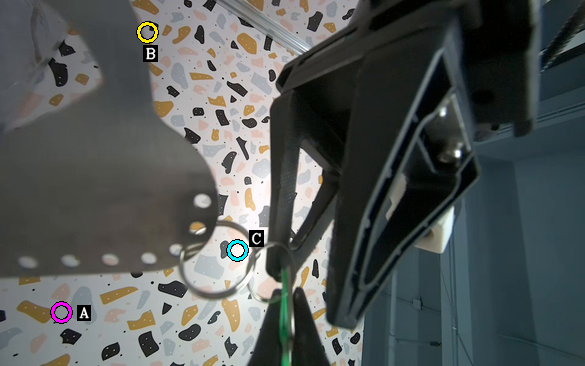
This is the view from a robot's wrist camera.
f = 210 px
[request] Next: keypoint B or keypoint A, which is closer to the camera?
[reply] Keypoint A.
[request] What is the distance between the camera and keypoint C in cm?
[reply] Approx. 52.8 cm.
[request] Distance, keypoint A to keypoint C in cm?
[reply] Approx. 32.5 cm.
